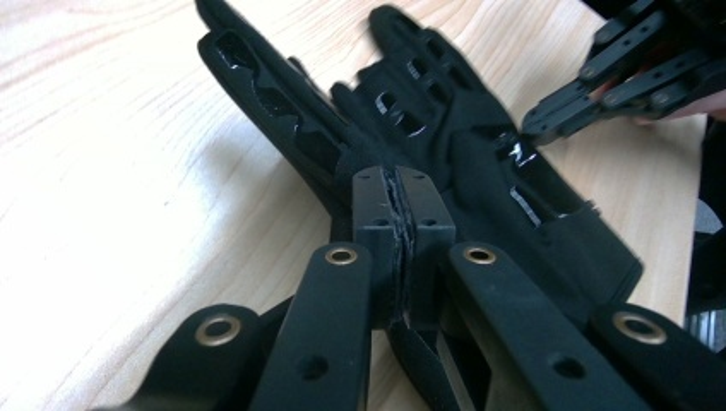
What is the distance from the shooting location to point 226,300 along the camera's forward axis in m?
0.143

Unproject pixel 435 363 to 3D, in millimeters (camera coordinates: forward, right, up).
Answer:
(144, 28, -61)

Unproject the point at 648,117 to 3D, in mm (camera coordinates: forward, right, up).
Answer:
(208, 161, 50)

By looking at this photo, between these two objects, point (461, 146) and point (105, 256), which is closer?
point (105, 256)

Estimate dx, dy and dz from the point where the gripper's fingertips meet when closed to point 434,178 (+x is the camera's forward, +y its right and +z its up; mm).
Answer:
(88, 28, 16)

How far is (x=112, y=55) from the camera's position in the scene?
0.172m

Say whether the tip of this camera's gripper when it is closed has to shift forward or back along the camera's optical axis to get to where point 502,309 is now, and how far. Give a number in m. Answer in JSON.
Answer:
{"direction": "back", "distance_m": 0.052}

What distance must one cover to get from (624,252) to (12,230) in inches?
11.59

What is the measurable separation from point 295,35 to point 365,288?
194mm

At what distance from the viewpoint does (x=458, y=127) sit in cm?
21.3

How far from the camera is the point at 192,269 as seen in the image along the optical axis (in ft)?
0.473

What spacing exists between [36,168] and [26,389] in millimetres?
79

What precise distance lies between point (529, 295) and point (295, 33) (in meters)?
0.205

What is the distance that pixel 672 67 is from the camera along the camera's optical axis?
19.5cm

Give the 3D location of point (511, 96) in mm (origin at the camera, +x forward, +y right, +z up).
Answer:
(263, 105, 77)

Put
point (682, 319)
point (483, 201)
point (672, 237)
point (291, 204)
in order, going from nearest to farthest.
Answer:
1. point (291, 204)
2. point (483, 201)
3. point (682, 319)
4. point (672, 237)

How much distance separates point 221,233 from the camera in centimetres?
15.4

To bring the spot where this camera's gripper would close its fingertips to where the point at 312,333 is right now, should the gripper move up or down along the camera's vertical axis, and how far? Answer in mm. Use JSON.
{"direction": "down", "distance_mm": 17}

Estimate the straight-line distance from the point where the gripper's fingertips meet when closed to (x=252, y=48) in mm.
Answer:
81

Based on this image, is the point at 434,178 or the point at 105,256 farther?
the point at 434,178

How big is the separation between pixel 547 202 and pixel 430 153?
7.6cm

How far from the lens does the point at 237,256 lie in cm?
15.2

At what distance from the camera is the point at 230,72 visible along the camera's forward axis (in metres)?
0.133

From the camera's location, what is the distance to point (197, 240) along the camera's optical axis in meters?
0.149

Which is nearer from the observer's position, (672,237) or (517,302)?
(517,302)

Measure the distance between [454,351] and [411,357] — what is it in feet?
0.256

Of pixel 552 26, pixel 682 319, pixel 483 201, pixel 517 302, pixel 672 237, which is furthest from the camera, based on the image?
pixel 552 26
